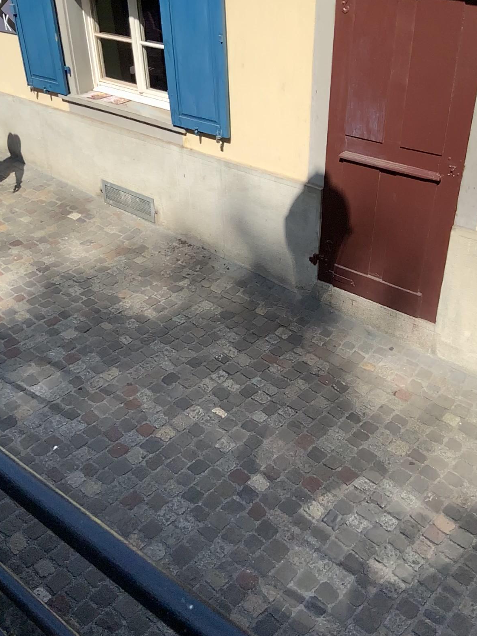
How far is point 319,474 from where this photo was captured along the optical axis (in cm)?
346

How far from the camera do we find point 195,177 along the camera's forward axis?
16.2 feet

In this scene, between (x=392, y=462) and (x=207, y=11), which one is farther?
(x=207, y=11)

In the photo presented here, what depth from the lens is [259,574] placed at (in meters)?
2.97

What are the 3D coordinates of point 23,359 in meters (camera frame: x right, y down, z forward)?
(-1.37, 0.26, 4.14)

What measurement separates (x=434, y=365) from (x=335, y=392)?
0.70 m

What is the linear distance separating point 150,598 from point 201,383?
11.3ft

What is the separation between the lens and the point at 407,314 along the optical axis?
4.19m

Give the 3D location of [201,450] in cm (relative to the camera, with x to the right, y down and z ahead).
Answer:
(-20, 73, 358)

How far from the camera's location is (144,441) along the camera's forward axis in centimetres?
362

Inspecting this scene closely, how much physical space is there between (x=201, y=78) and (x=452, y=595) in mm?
3455

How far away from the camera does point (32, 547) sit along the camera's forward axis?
9.96 feet

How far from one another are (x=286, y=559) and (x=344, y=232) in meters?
2.13

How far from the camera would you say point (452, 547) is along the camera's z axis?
123 inches

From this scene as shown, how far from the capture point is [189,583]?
2905mm

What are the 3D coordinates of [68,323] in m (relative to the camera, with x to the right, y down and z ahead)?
(-1.17, 0.04, 4.46)

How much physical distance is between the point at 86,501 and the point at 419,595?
1.62 metres

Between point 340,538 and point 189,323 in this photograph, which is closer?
point 340,538

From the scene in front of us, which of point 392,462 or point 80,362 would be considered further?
point 80,362

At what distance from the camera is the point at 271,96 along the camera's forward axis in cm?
411

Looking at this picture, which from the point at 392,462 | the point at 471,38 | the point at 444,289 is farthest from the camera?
the point at 444,289

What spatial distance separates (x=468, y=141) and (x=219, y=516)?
2.34 meters

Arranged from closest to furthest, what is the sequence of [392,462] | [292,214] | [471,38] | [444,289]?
[471,38]
[392,462]
[444,289]
[292,214]
